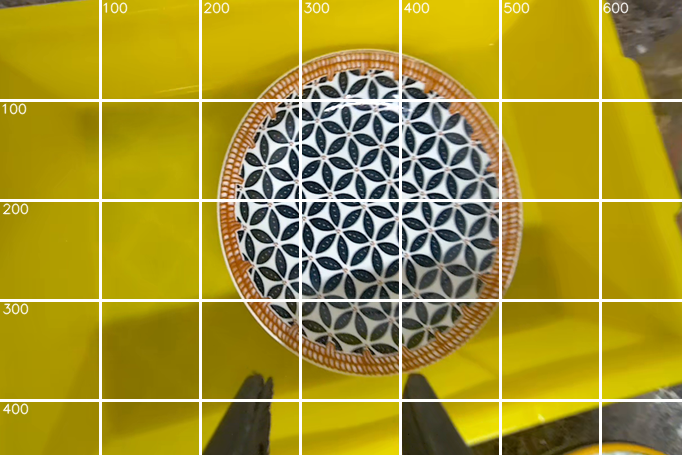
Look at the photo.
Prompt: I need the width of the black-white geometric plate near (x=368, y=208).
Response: 19.9 centimeters.

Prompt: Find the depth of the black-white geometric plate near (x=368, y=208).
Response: 27.6 centimeters.

